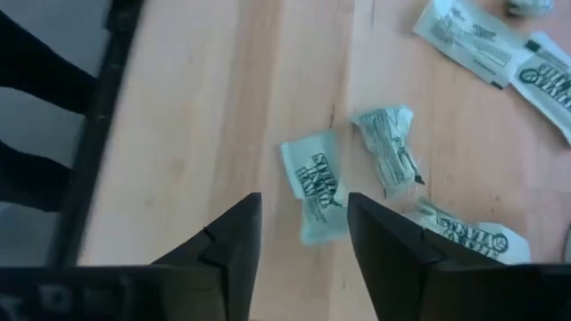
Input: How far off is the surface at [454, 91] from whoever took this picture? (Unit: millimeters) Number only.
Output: 156
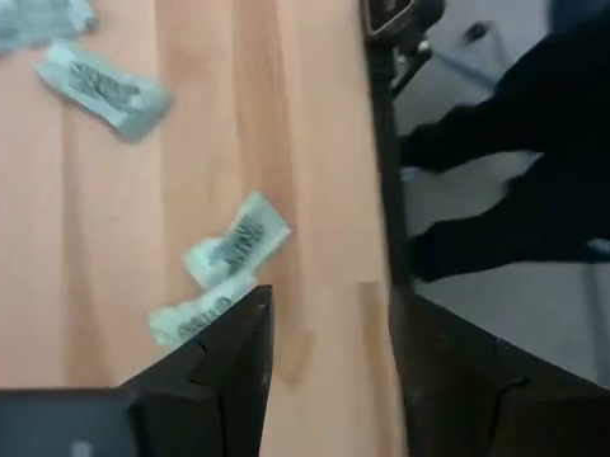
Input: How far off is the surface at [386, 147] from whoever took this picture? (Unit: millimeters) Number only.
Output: 282
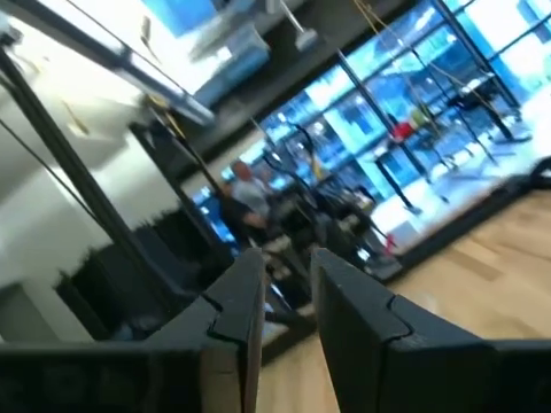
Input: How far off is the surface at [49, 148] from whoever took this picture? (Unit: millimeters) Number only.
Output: 737
